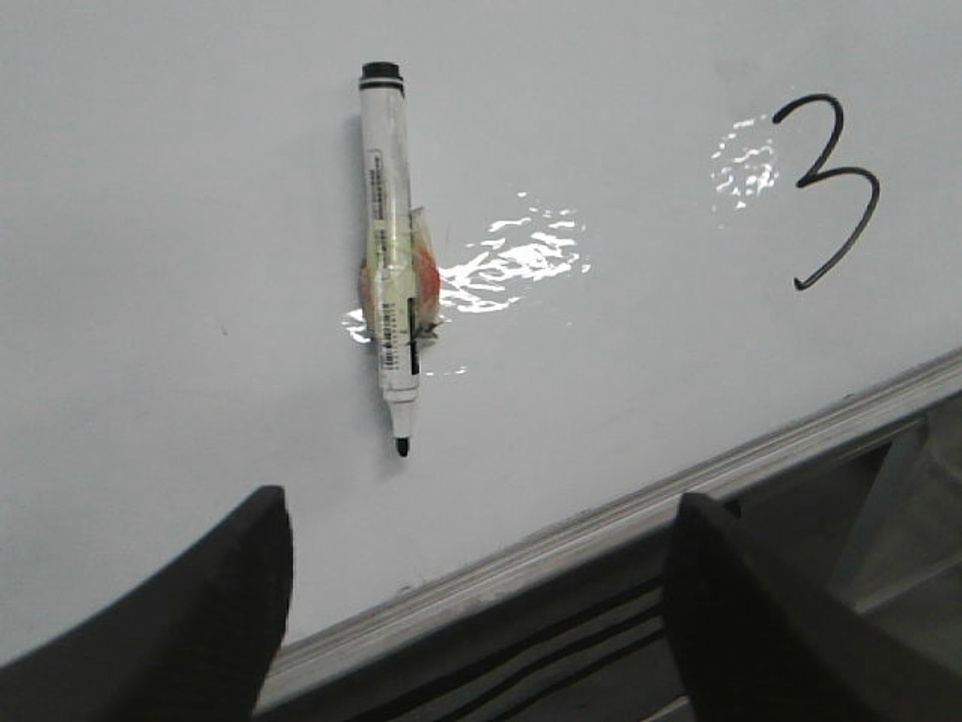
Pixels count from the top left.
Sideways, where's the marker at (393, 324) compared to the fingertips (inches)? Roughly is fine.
Left by 1 inch
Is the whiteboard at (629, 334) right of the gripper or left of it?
Right
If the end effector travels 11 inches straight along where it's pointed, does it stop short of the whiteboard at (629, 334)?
No
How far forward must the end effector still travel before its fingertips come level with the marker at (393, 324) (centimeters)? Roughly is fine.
14 centimeters
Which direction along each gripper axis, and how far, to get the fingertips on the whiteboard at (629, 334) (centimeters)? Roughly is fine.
Right by 6 centimeters, down by 4 centimeters, forward by 19 centimeters
